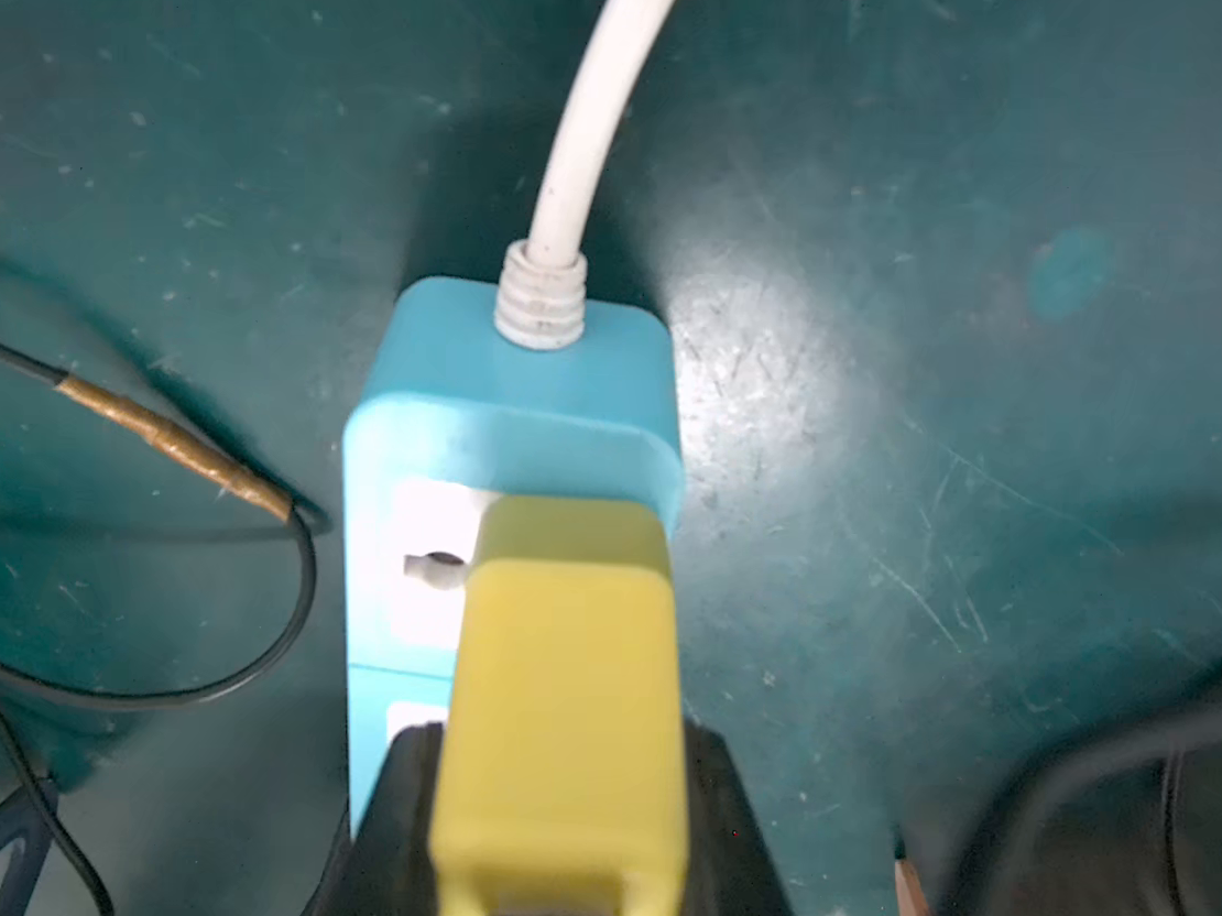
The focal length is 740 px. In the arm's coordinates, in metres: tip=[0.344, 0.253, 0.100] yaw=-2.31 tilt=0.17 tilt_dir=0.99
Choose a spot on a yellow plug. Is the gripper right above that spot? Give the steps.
Yellow plug: at (558, 716)
Going straight down, the gripper lands at: (529, 784)
Offset right in the image ≈ 0.004 m
Offset up in the image ≈ 0.018 m
Image right, in the arm's axes = (cos(yaw), sin(yaw)) = (cos(-2.31), sin(-2.31)) = (-0.674, -0.739)
Image up, in the arm's axes = (-sin(yaw), cos(yaw)) = (0.739, -0.674)
Move = offset right * image right + offset up * image up = 0.004 * (-0.674, -0.739) + 0.018 * (0.739, -0.674) = (0.011, -0.015) m
Goal = tip + move = (0.344, 0.253) + (0.011, -0.015) = (0.355, 0.238) m
Distance to move = sqrt(0.011^2 + (-0.015)^2) = 0.019 m
Lined up (within 0.02 m)? 0.019 < 0.02, so yes
